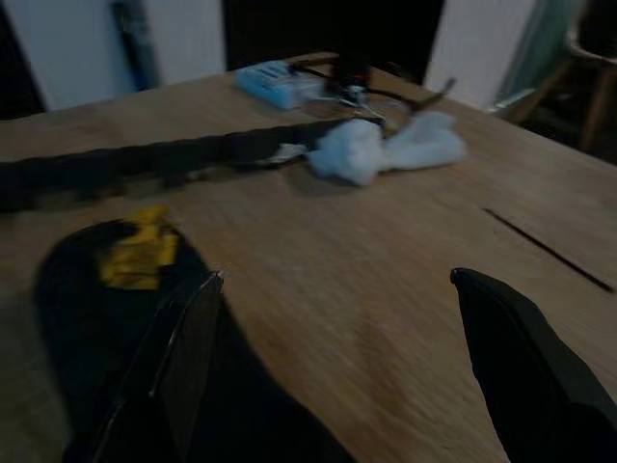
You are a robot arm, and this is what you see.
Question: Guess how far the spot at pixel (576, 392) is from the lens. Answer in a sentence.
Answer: The scene depth at the spot at pixel (576, 392) is 6.4 cm.

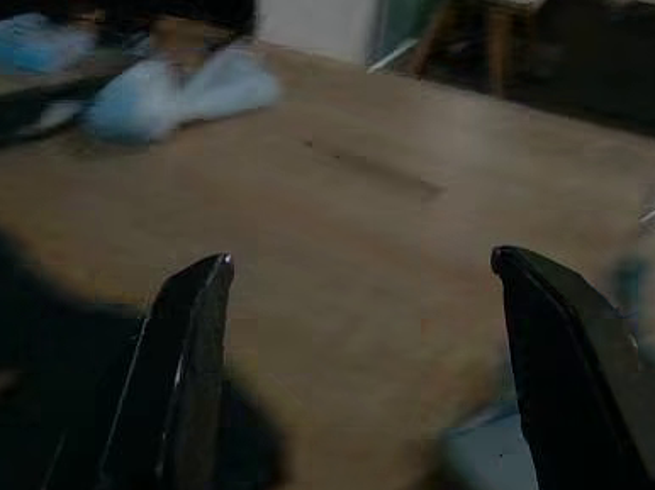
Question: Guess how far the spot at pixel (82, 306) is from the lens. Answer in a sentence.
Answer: The scene depth at the spot at pixel (82, 306) is 25.2 cm.

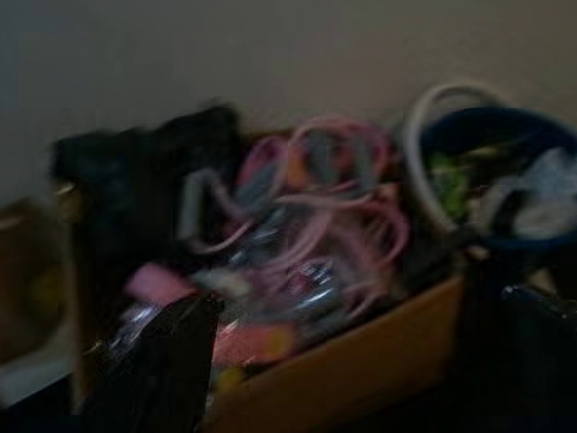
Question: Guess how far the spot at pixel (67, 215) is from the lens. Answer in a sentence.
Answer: The scene depth at the spot at pixel (67, 215) is 74.1 cm.

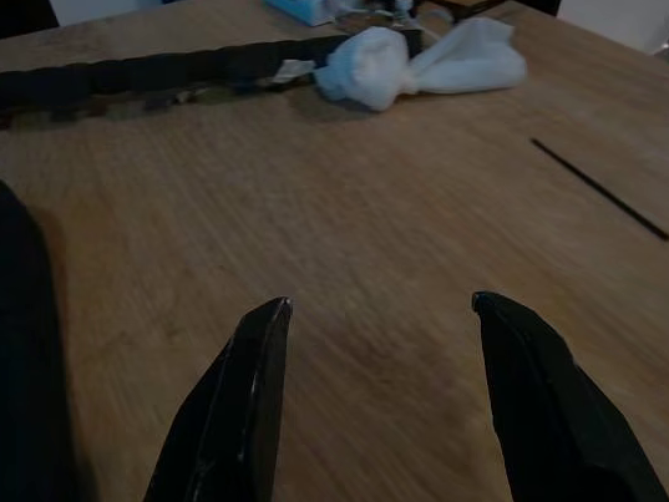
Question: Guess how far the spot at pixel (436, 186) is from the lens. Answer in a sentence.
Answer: The scene depth at the spot at pixel (436, 186) is 26.2 cm.

